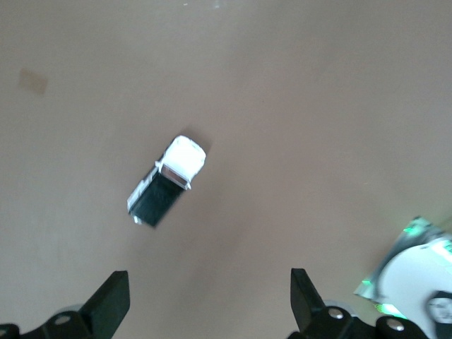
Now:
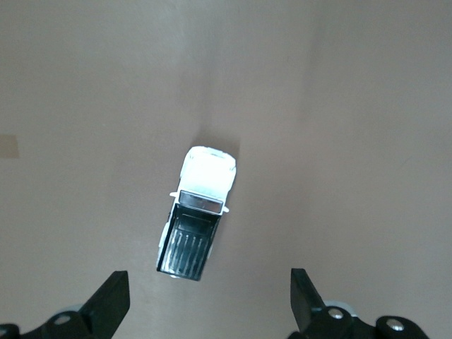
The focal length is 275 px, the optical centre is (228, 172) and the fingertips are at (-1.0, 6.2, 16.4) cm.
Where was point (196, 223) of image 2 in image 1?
[167, 189]
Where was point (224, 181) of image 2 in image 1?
[194, 166]
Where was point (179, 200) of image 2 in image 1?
[161, 171]
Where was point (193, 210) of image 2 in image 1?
[168, 180]
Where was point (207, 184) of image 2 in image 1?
[182, 165]
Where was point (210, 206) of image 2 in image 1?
[180, 181]
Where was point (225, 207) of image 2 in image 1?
[189, 185]
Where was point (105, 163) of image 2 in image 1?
[110, 124]
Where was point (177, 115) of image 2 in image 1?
[177, 109]
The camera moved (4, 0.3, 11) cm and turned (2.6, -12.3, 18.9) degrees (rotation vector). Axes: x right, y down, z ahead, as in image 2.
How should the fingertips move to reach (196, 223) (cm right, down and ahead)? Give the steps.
Match in image 1: (167, 189)
Lens distortion: small
With the camera's turn undone = (167, 189) rotated by (-2.6, 12.3, -18.9) degrees = (236, 210)
Parallax in x = 236 − 196 = 40 px
Pixels from centre = 236 − 228 = 8 px
Depth = (focal length × move right − pixels from centre × move ahead) ÷ parallax = (275 × 4 − 8 × 11) ÷ 40 = (1100 − 88) ÷ 40 = 1012 ÷ 40 = 25.3 cm
Right of the camera = (x − centre x) × depth ÷ focal length = (196 − 228) × 25.3 ÷ 275 = -2.9 cm
Down from the camera = (y − centre y) × depth ÷ focal length = (223 − 172) × 25.3 ÷ 275 = 4.7 cm
Offset = (right, down, depth) − fingertips = (-2.9, 4.7, 25.3) − (-1.0, 6.2, 16.4) = (-1.9, -1.5, 8.9) cm
Between the fingers? no
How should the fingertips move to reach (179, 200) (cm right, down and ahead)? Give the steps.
Match in image 1: (161, 171)
Lens distortion: small
With the camera's turn undone = (161, 171) rotated by (-2.6, 12.3, -18.9) degrees = (225, 195)
Parallax in x = 225 − 179 = 46 px
Pixels from centre = 225 − 228 = -3 px
Depth = (focal length × move right − pixels from centre × move ahead) ÷ parallax = (275 × 4 − (-3) × 11) ÷ 46 = (1100 − (-33)) ÷ 46 = 1133 ÷ 46 = 24.6 cm
Right of the camera = (x − centre x) × depth ÷ focal length = (179 − 228) × 24.6 ÷ 275 = -4.4 cm
Down from the camera = (y − centre y) × depth ÷ focal length = (200 − 172) × 24.6 ÷ 275 = 2.5 cm
Offset = (right, down, depth) − fingertips = (-4.4, 2.5, 24.6) − (-1.0, 6.2, 16.4) = (-3.4, -3.7, 8.2) cm
Between the fingers? no
